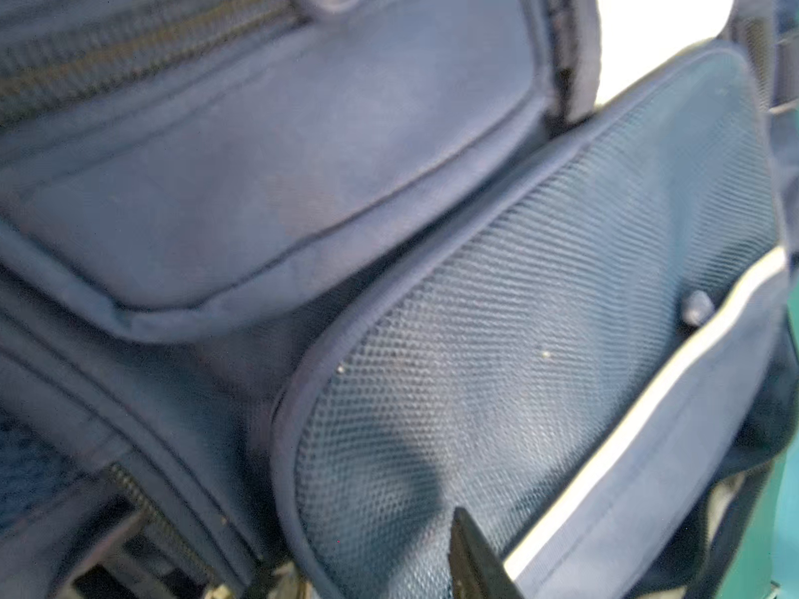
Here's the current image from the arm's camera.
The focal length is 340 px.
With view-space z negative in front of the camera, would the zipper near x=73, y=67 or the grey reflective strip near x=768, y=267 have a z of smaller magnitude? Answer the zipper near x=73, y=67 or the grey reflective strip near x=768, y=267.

the zipper

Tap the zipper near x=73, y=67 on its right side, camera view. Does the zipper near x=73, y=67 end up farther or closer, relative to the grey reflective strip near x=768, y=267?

farther

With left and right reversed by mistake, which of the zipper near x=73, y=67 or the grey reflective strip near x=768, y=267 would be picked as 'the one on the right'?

the zipper

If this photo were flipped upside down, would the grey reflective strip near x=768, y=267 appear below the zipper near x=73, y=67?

no

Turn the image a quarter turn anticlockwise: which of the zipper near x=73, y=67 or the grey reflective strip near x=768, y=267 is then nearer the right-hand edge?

the grey reflective strip

